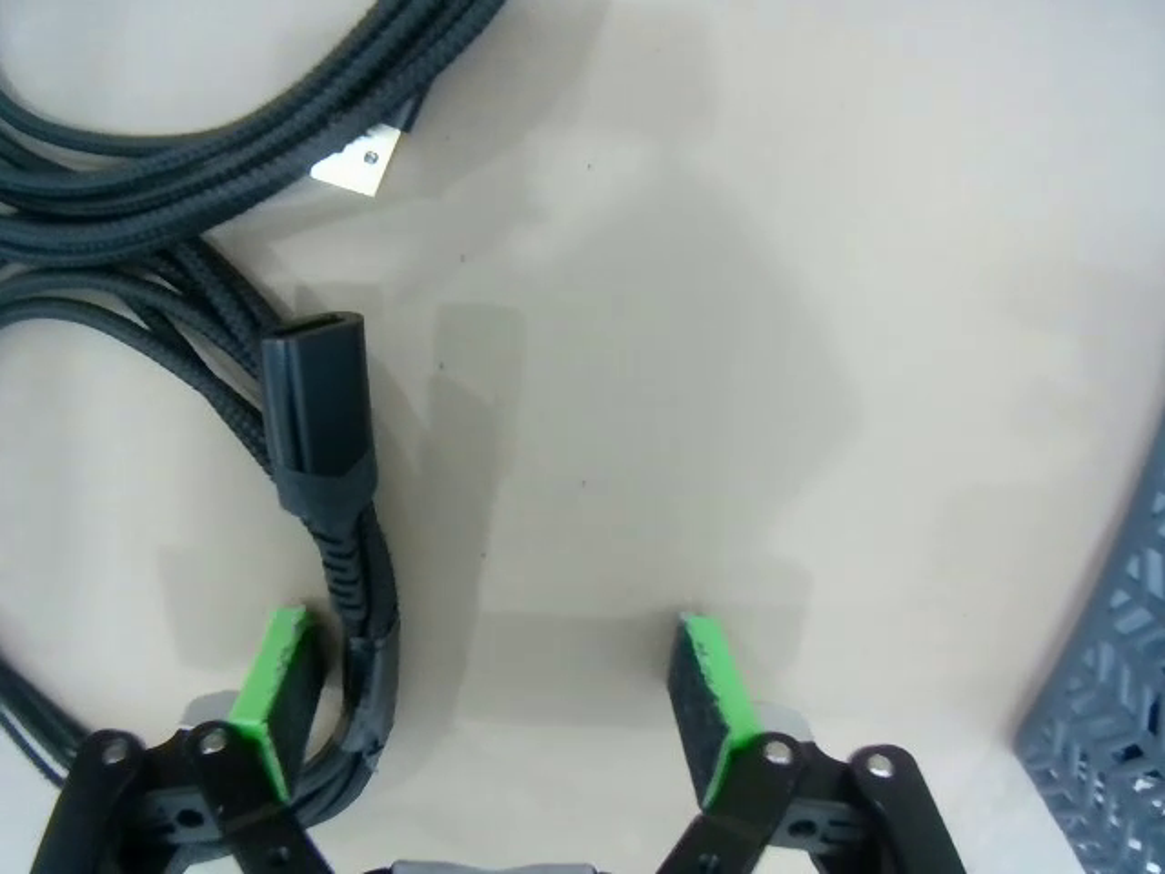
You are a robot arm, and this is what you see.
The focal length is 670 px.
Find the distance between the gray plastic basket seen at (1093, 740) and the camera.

0.151 m

